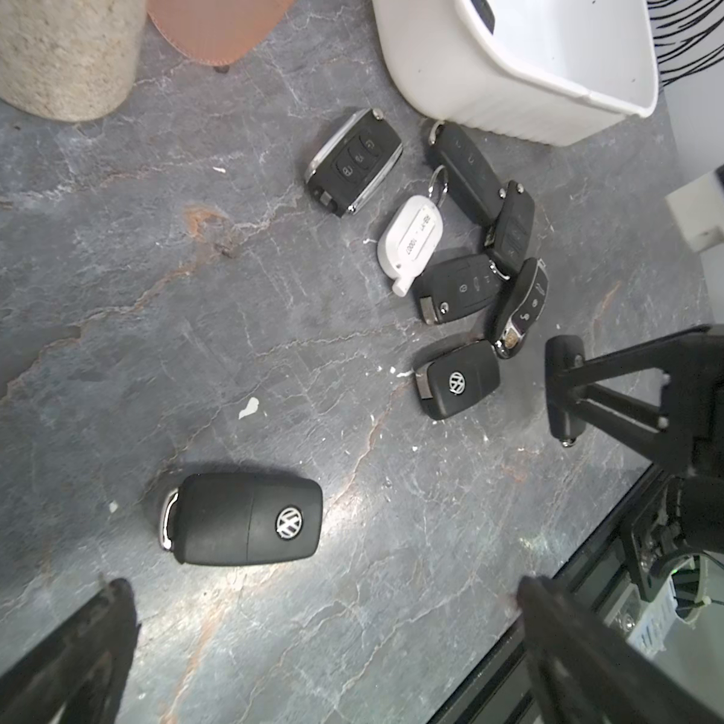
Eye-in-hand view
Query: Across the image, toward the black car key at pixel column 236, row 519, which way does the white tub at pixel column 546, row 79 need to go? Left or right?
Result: Left.
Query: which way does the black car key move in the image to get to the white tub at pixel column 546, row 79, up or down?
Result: Up.
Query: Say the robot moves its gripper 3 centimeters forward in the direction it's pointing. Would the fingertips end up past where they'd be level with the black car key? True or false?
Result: False.
